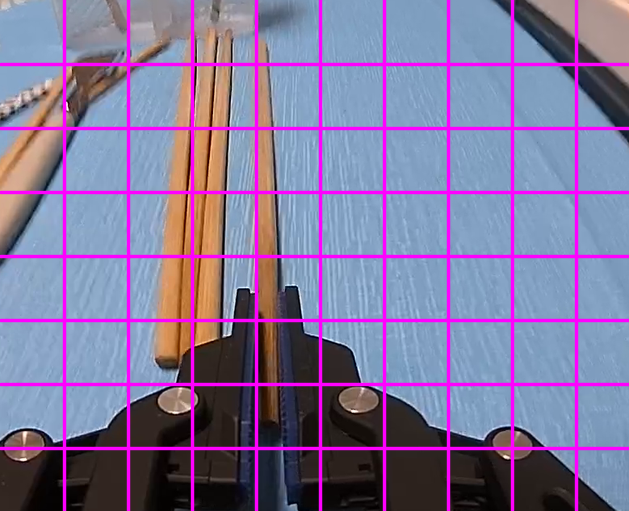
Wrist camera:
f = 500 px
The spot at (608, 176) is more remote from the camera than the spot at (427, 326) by 4.8 cm.
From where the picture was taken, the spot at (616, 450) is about 10.5 cm away.
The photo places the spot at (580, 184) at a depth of 18.1 cm.
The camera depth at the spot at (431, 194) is 17.7 cm.
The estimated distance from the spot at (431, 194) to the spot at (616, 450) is 11.0 cm.
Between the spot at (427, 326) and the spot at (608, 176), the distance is 11.8 cm.
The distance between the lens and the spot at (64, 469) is 6.8 cm.
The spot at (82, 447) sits 7.2 cm from the camera.
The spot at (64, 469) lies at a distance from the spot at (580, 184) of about 19.6 cm.
